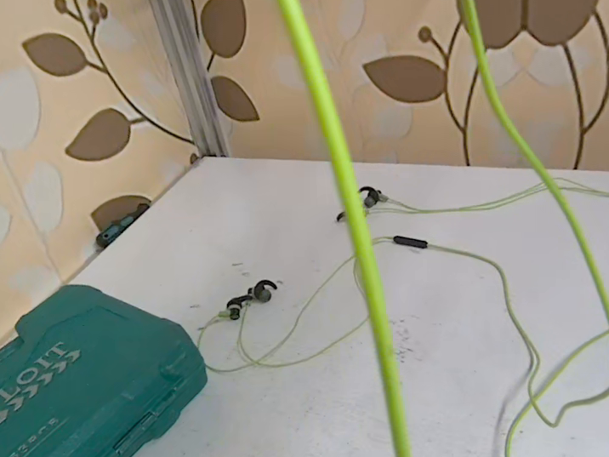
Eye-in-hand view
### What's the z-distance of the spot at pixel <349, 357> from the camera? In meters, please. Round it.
0.48 m

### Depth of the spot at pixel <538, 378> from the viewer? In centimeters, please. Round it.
42 cm

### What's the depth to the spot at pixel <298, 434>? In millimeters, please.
422 mm

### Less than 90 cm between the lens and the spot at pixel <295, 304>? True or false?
true

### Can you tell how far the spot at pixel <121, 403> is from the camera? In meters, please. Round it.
0.42 m

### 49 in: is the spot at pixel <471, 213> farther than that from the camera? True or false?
false

